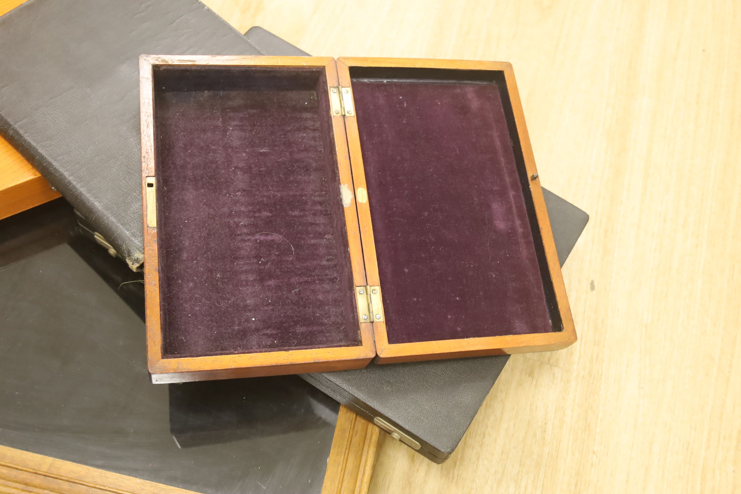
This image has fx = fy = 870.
Query: Give me the range from the camera to the brass latch plate at (151, 202). No need to be exact.
Result: 531 millimetres
Query: How far is the wooden box frame at (356, 242) from where the picture was taken? No need to be exact.
Result: 543 millimetres
Query: I want to know how far the dark leather case at (426, 385) is from the wooden box frame at (356, 242). No need to be exact.
Result: 103 millimetres
Query: distance camera the dark leather case at (426, 385)
No need to be exact.
Result: 556 millimetres
Query: The velvet lined compartment at (249, 213) — depth? No need to be exact.
Result: 568 millimetres
Query: how far away is the surface at (382, 223) from the camera in this shot
No need to be exact.
Result: 564 millimetres
